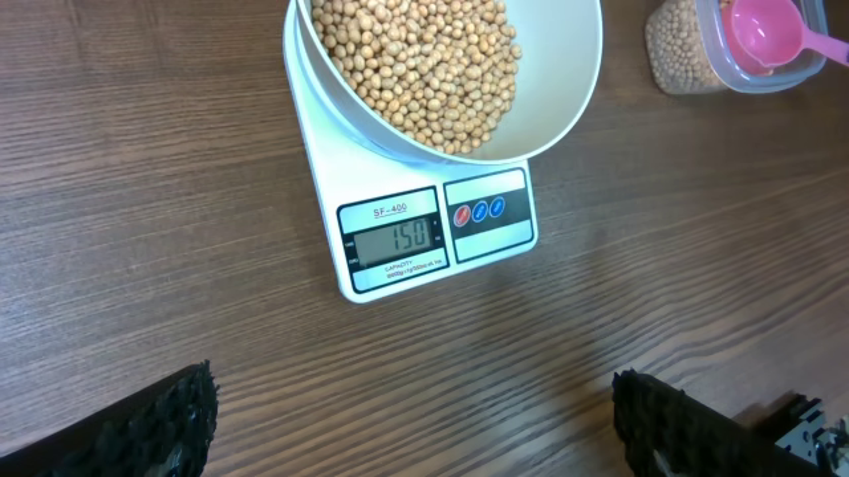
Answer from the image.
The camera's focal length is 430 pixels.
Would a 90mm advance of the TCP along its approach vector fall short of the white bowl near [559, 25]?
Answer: yes
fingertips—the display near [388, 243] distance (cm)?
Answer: approx. 17.9cm
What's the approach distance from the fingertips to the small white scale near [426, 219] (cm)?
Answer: approx. 18.6cm
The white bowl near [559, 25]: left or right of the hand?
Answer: right
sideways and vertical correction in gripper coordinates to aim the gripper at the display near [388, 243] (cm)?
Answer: left by 2.4cm / down by 4.8cm
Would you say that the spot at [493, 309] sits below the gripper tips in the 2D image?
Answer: no
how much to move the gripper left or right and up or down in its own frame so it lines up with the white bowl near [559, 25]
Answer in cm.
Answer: right by 8.0cm / up by 7.5cm
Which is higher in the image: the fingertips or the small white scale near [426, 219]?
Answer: the small white scale near [426, 219]
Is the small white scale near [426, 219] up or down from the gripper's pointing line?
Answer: down
